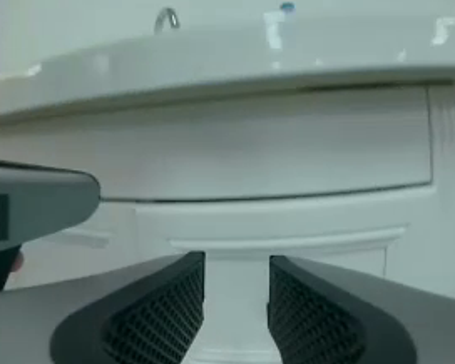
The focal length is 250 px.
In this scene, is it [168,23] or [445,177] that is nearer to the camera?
[445,177]

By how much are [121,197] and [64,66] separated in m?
0.142

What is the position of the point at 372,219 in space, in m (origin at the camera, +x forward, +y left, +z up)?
(0.217, -0.134, -0.039)

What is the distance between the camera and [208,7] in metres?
0.617

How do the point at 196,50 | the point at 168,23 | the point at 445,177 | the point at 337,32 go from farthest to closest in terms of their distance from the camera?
the point at 168,23 > the point at 445,177 > the point at 196,50 > the point at 337,32

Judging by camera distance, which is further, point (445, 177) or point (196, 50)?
point (445, 177)

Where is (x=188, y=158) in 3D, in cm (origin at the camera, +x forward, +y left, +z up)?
(23.9, 3.8, 2.3)

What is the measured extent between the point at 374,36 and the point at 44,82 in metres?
0.290

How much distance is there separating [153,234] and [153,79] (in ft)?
0.502

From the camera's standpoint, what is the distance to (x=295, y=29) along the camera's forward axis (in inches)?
6.05

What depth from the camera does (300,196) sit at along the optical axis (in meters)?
0.230

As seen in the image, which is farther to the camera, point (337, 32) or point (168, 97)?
point (168, 97)

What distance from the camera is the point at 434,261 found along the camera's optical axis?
0.217 meters

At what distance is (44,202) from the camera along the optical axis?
99 millimetres

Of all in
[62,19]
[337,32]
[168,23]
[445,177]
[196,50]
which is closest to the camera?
[337,32]

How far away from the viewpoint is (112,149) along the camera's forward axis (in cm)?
25.1

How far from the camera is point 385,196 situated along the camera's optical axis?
0.698 ft

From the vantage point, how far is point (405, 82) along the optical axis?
18.5 centimetres

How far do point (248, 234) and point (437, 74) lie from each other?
0.219 m

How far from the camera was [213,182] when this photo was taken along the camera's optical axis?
240mm

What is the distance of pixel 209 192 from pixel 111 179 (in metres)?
0.108

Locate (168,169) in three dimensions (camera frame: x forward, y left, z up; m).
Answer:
(0.245, 0.058, 0.012)

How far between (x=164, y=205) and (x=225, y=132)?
0.094m
